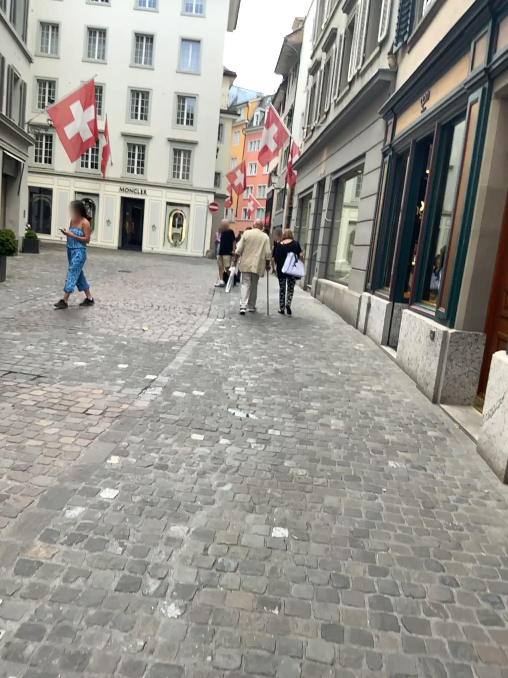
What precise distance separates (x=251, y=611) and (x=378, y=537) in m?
0.87

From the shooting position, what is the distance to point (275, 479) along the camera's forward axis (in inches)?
130

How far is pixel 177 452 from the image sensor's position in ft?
11.6

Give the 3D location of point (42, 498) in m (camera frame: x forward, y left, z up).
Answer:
(2.77, 1.03, -0.81)

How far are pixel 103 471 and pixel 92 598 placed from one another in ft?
3.53

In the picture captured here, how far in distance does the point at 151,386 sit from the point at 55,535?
93.2 inches

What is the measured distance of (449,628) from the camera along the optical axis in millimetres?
2127

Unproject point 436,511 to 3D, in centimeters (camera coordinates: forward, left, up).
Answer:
(308, -100, -97)

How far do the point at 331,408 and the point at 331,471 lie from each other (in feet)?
4.39

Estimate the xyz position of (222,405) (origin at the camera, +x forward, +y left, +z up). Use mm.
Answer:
(4566, 248, -593)

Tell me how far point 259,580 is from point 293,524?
0.52 meters

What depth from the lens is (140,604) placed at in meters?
2.10

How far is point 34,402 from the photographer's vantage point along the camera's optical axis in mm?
4086

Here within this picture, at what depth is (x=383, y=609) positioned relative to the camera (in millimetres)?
2193

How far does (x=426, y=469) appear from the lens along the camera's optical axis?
364 centimetres

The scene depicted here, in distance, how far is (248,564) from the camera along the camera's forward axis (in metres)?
2.41

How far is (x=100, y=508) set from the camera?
2.73m
